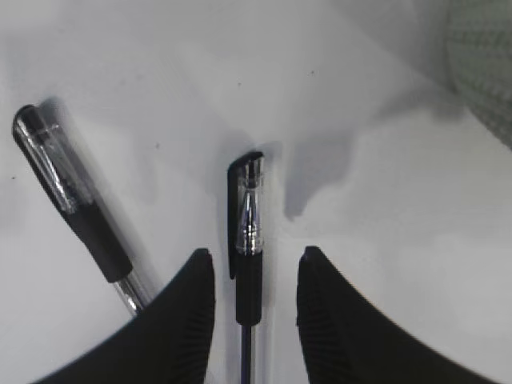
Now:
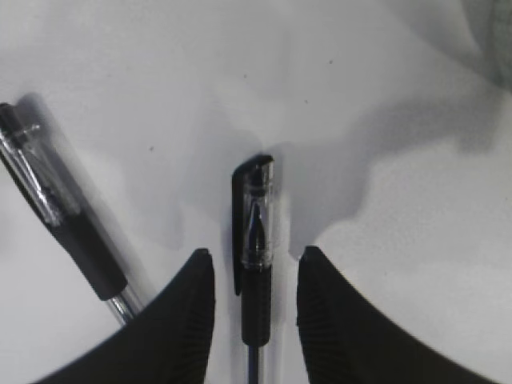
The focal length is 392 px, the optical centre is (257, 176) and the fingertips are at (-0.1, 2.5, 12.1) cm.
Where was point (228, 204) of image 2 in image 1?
[224, 195]
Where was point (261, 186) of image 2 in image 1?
[253, 179]
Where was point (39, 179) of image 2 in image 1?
[58, 172]
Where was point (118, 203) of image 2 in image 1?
[125, 193]
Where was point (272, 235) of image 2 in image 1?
[263, 221]
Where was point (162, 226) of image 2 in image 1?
[165, 215]
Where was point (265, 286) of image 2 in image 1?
[257, 270]
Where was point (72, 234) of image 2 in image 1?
[84, 221]
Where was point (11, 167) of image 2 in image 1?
[33, 160]
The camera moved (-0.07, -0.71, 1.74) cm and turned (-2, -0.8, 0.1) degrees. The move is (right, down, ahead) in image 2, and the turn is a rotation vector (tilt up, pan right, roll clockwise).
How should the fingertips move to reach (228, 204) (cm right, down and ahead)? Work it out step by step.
In image 1: (224, 195)
Lens distortion: small
Without the rotation = (224, 195) rotated by (2, 0.8, -0.1) degrees = (230, 181)
Shift in y = 181 - 204 = -23 px
Pixels from centre = 181 - 176 = 5 px
Depth = (focal length × move down - pixels from centre × move ahead) / shift = (392 × (-0.71) - 5 × 1.74) / (-23) = (-278.32 - 8.7) / (-23) = -287.02 / (-23) = 12.5 cm
Right of the camera = (x - centre x) × depth / focal length = (228 - 257) × 12.5 / 392 = -0.9 cm
Down from the camera = (y - centre y) × depth / focal length = (204 - 176) × 12.5 / 392 = 0.9 cm
Offset = (right, down, depth) - fingertips = (-0.9, 0.9, 12.5) - (-0.1, 2.5, 12.1) = (-0.8, -1.6, 0.4) cm
Between the fingers? maybe
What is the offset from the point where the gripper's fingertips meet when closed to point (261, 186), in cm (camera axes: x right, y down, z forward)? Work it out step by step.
In image 1: (253, 179)
Lens distortion: small
Without the rotation = (253, 179) rotated by (2, 0.8, -0.1) degrees = (258, 165)
Shift in y = 165 - 186 = -21 px
Pixels from centre = 165 - 176 = -11 px
Depth = (focal length × move down - pixels from centre × move ahead) / shift = (392 × (-0.71) - (-11) × 1.74) / (-21) = (-278.32 - (-19.14)) / (-21) = -259.18 / (-21) = 12.3 cm
Right of the camera = (x - centre x) × depth / focal length = (261 - 257) × 12.3 / 392 = 0.1 cm
Down from the camera = (y - centre y) × depth / focal length = (186 - 176) × 12.3 / 392 = 0.3 cm
Offset = (right, down, depth) - fingertips = (0.1, 0.3, 12.3) - (-0.1, 2.5, 12.1) = (0.2, -2.2, 0.2) cm
Between the fingers? no
